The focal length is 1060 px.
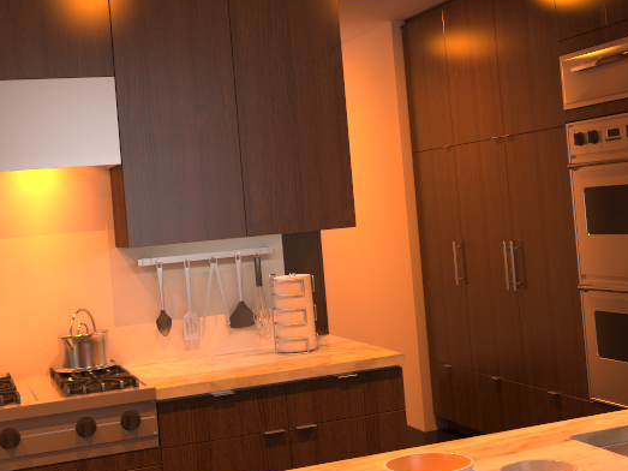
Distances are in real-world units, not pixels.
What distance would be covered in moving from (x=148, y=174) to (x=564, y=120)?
2112 millimetres

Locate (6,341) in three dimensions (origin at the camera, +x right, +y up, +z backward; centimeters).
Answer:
(-114, -39, -405)

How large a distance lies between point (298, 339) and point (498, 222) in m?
1.98

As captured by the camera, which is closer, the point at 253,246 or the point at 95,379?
the point at 95,379

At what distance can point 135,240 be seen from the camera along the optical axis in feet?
12.8

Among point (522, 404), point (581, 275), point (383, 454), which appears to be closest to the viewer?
point (383, 454)

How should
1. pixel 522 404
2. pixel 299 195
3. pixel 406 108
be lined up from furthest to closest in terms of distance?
pixel 406 108
pixel 522 404
pixel 299 195

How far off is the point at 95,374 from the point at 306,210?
0.99m

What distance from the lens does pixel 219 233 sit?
399 centimetres

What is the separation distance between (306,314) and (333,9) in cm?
119

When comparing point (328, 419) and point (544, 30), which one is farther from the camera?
point (544, 30)

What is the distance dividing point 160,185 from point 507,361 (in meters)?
2.57

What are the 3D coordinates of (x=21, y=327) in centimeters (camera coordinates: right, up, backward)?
(-109, -34, -406)

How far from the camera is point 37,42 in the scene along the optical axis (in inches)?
149

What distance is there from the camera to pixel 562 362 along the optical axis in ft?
17.1

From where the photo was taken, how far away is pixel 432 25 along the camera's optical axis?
245 inches

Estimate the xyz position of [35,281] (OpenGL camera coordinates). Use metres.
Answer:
(-1.05, -0.17, -4.08)

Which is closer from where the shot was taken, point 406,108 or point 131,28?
point 131,28

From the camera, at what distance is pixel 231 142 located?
13.1ft

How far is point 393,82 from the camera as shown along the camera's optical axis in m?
6.69

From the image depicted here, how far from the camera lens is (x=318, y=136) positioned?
412 cm

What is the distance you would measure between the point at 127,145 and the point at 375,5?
103 inches

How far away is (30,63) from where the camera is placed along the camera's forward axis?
3.77 metres
